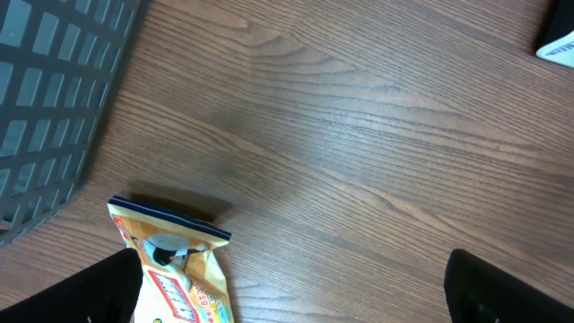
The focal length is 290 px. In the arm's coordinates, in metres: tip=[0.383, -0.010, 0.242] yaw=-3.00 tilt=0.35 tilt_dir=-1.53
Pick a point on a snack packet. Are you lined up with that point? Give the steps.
Snack packet: pixel (184, 296)
Going straight down, the gripper lands at: (278, 167)
Offset right in the picture ≈ -0.100 m
Offset up in the picture ≈ -0.136 m
Picture right, in the arm's axes = (cos(yaw), sin(yaw)) = (cos(-3.00), sin(-3.00)) = (-0.990, -0.141)
Picture up, in the arm's axes = (-sin(yaw), cos(yaw)) = (0.141, -0.990)
Move = offset right × picture right + offset up × picture up = -0.100 × (-0.990, -0.141) + (-0.136) × (0.141, -0.990) = (0.080, 0.149) m
New position = tip + move = (0.383, -0.010) + (0.080, 0.149) = (0.463, 0.139) m
Distance to move = √(0.080² + 0.149²) = 0.169 m
Lined up (within 0.02 m)? 0.169 ≥ 0.02, so no
